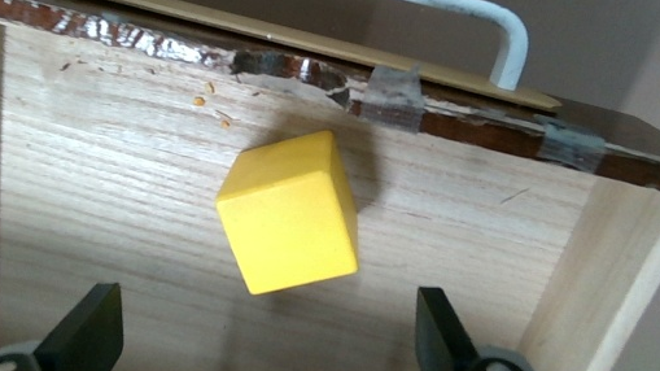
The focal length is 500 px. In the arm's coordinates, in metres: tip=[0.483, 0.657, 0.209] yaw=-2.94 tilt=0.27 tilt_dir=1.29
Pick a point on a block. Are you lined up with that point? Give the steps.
Block: pixel (284, 199)
Where the gripper would land: (292, 226)
Offset right in the picture ~ -0.003 m
Offset up in the picture ~ 0.013 m
Picture right, in the arm's axes = (cos(yaw), sin(yaw)) = (cos(-2.94), sin(-2.94)) = (-0.980, -0.200)
Picture up, in the arm's axes = (-sin(yaw), cos(yaw)) = (0.200, -0.980)
Move = offset right * picture right + offset up * picture up = -0.003 * (-0.980, -0.200) + 0.013 * (0.200, -0.980) = (0.006, -0.012) m
New position = tip + move = (0.483, 0.657) + (0.006, -0.012) = (0.489, 0.645) m
Length of the move = sqrt(0.006**2 + (-0.012)**2) = 0.013 m
Lined up (within 0.02 m)? 0.013 < 0.02, so yes
